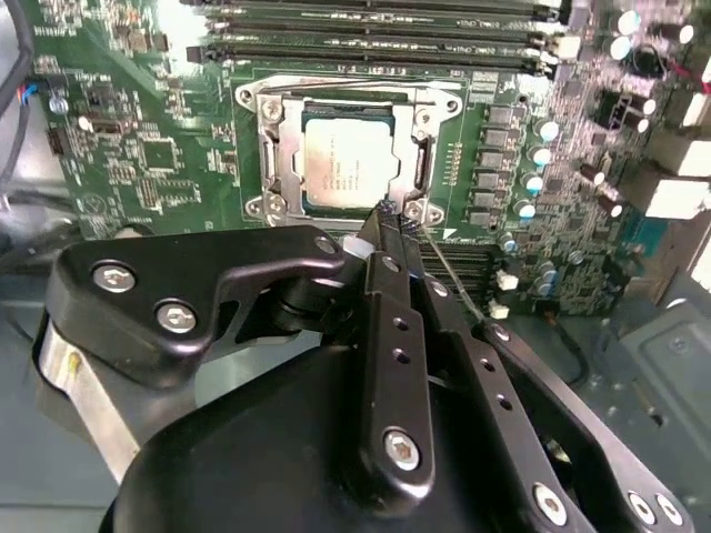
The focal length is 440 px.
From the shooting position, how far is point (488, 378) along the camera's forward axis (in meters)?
0.09

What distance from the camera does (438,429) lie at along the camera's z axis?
0.08 m

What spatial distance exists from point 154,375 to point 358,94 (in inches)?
6.38

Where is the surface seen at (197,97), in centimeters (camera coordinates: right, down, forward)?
(-7.1, -7.6, 20.0)

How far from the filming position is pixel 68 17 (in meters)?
0.18

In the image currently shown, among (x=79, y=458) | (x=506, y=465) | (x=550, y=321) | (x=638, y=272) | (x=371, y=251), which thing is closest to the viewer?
(x=506, y=465)

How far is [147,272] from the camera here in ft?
0.25

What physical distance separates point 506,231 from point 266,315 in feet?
0.55

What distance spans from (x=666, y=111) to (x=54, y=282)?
242 millimetres

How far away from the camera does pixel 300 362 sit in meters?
0.08

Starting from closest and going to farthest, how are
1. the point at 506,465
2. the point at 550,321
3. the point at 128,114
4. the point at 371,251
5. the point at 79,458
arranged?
the point at 506,465, the point at 371,251, the point at 79,458, the point at 128,114, the point at 550,321

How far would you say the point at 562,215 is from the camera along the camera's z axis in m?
0.23

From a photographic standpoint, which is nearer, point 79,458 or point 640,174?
point 79,458

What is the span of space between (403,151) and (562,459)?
14.9 centimetres

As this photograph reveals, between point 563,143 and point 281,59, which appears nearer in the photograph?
point 281,59

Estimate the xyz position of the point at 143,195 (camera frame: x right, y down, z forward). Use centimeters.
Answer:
(-10.8, -3.5, 22.6)

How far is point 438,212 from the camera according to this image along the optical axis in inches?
9.05

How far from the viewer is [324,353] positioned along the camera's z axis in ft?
0.28

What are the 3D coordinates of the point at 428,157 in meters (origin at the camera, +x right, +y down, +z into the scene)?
(0.036, -0.051, 0.210)

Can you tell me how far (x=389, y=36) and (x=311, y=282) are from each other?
0.13m

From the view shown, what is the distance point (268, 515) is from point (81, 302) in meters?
0.04

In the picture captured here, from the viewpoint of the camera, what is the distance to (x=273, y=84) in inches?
7.68

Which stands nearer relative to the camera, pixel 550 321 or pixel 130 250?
pixel 130 250
